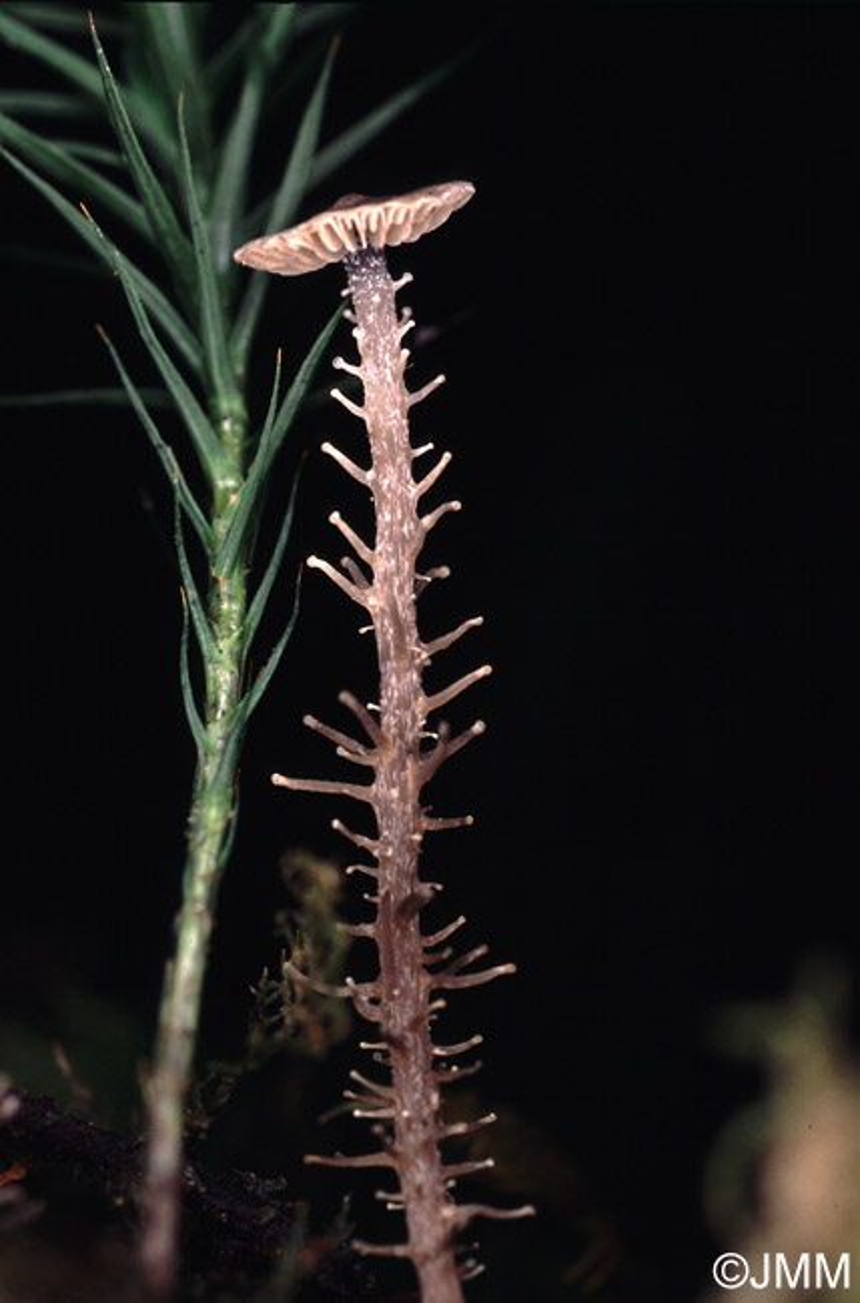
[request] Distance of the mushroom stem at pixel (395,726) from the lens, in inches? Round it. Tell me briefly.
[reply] In this image, the depth of the mushroom stem at pixel (395,726) is roughly 2 inches.
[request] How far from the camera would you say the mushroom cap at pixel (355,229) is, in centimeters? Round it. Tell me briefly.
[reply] The z-distance from the camera to the mushroom cap at pixel (355,229) is 6 centimeters.
